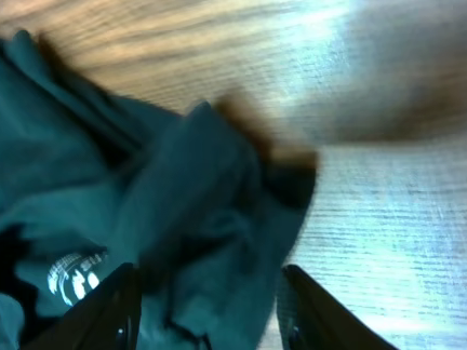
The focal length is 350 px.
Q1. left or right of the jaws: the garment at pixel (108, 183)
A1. Left

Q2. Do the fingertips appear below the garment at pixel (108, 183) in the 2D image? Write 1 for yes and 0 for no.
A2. 1

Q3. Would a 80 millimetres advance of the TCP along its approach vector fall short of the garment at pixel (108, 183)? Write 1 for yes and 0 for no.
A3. 0

